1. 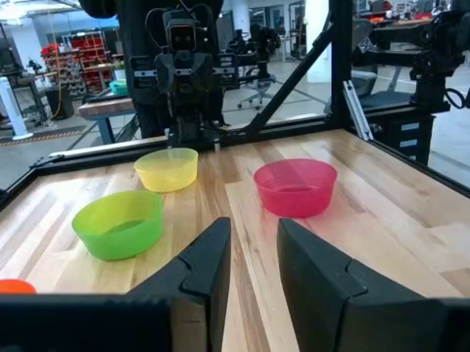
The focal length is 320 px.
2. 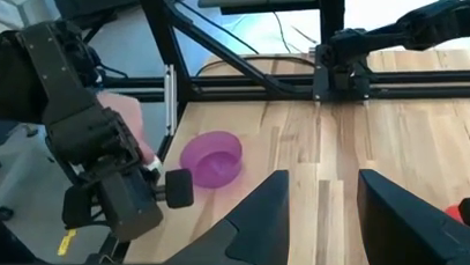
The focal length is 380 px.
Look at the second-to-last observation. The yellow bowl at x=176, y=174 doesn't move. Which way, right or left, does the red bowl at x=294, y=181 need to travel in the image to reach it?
Left

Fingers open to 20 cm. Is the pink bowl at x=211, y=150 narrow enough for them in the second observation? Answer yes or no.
Yes

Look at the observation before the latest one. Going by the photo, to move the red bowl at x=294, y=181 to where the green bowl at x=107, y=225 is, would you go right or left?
Left

